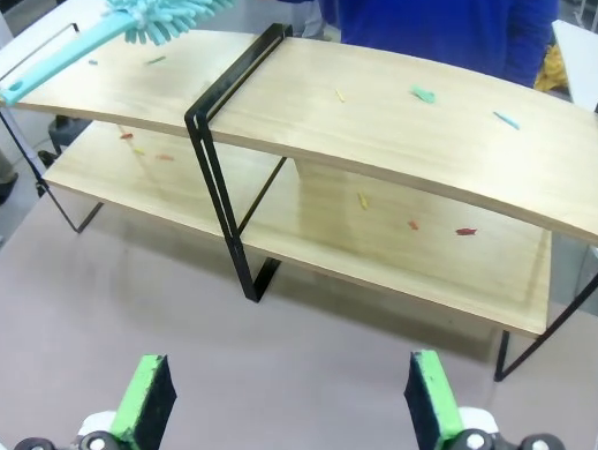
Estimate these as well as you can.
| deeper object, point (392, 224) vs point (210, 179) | Point (392, 224) |
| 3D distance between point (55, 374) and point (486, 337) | 0.707 meters |
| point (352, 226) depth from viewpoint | 0.529 meters |
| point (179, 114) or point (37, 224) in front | Point (179, 114) |
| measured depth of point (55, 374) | 0.583 meters |
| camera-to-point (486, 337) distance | 0.584 meters |
